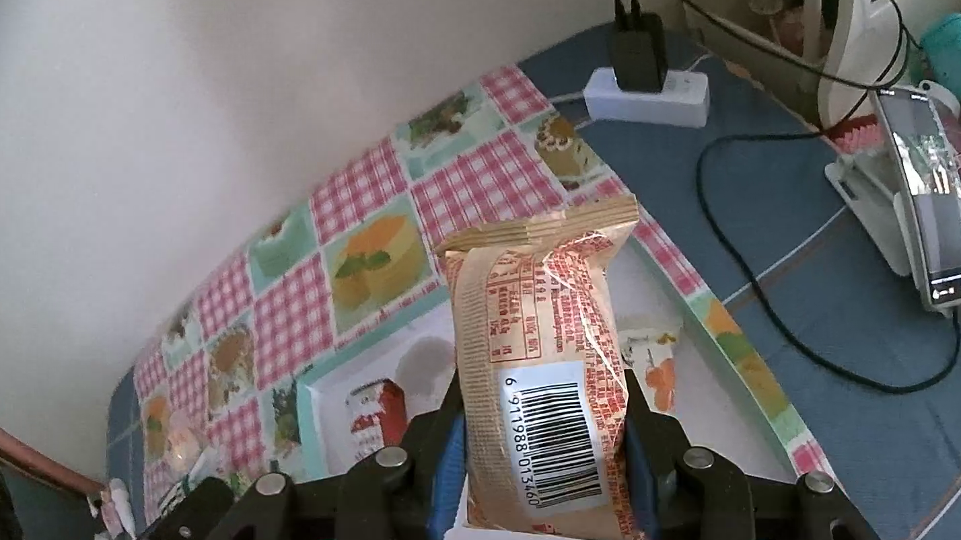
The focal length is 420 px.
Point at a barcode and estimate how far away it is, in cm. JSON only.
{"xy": [552, 444], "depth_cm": 8.9}
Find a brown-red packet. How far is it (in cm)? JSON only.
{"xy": [534, 319], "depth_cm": 9.3}
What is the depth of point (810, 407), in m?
0.201
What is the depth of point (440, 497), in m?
0.068
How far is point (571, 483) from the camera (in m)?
0.087
